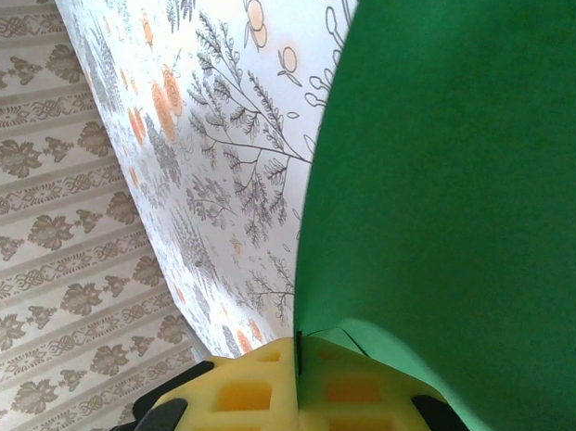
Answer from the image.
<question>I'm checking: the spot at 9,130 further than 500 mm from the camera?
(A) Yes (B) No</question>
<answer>A</answer>
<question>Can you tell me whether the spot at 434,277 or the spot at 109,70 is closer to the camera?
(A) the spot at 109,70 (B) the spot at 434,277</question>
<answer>B</answer>
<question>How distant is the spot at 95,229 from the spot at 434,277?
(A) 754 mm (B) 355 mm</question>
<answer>A</answer>
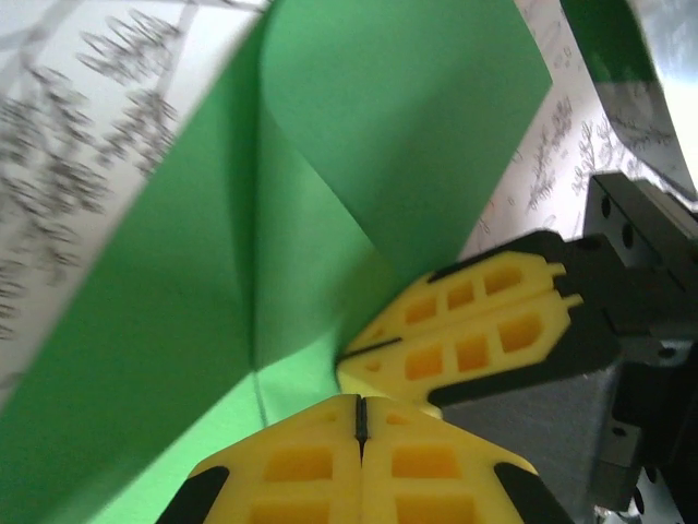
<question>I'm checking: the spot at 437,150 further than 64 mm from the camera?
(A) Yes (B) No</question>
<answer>A</answer>
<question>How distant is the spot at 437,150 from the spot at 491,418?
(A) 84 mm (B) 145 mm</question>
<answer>A</answer>
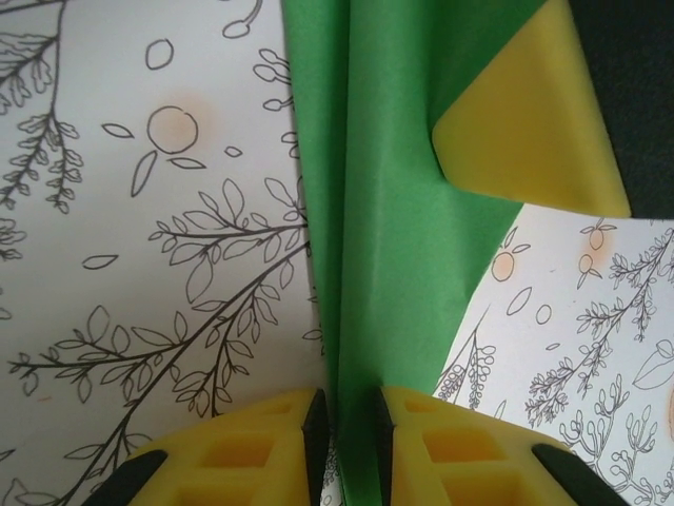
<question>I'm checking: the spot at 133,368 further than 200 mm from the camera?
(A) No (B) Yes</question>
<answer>A</answer>
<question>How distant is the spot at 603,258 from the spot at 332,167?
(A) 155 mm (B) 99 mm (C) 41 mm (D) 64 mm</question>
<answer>B</answer>
